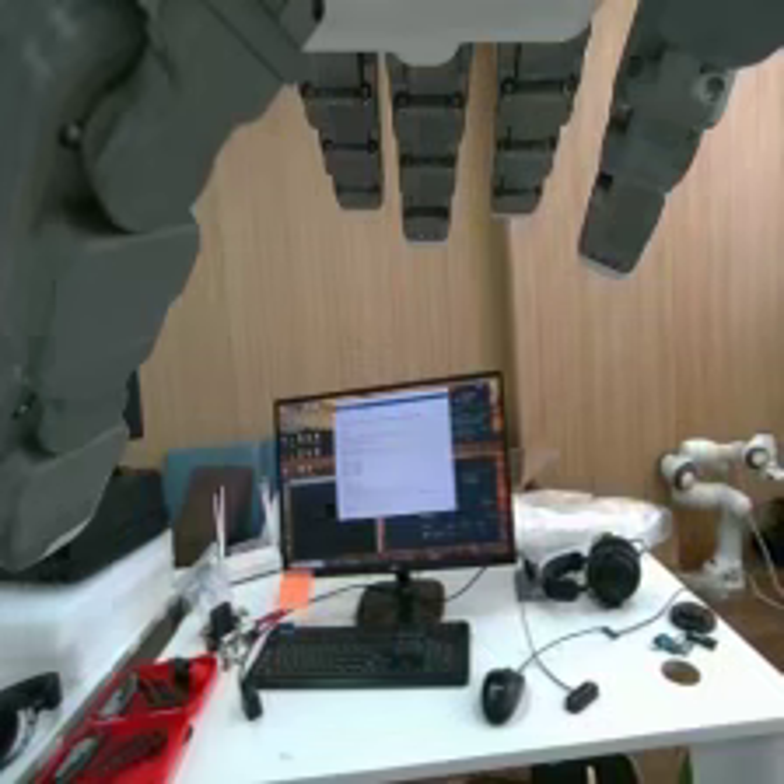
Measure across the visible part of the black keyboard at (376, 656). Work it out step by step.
True size ≈ 42.8 cm
Edges: (256, 659), (466, 655)
Size in the image = √((466 - 256)² + (659 - 655)²) = 210 px
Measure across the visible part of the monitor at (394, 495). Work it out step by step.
True size ≈ 52.7 cm
Edges: (282, 504), (509, 487)
Size in the image = √((509 - 282)² + (504 - 487)²) = 228 px
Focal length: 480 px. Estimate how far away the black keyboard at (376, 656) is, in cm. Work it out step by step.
Depth = focal length × true size / size in the image = 480 × 42.8 / 210 = 97.8 cm
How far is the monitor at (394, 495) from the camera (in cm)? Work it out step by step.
Depth = focal length × true size / size in the image = 480 × 52.7 / 228 = 110.9 cm
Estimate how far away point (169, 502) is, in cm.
258.5
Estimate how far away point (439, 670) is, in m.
0.888
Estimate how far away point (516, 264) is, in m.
2.524
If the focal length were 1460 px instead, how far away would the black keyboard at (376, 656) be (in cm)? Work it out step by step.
Depth = focal length × true size / size in the image = 1460 × 42.8 / 210 = 297.6 cm
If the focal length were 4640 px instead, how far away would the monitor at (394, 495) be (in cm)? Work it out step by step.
Depth = focal length × true size / size in the image = 4640 × 52.7 / 228 = 1072.5 cm
